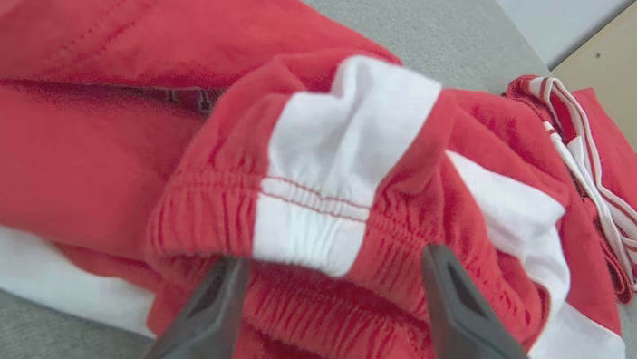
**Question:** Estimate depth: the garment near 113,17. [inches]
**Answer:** 3.8 inches

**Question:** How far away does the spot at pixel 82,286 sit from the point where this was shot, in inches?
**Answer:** 4.2 inches

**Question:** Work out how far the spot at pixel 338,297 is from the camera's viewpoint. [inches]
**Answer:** 4.0 inches

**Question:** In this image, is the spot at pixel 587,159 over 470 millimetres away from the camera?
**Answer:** No

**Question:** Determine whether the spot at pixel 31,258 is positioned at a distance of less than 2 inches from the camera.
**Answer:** No

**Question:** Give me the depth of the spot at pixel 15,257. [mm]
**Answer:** 105 millimetres

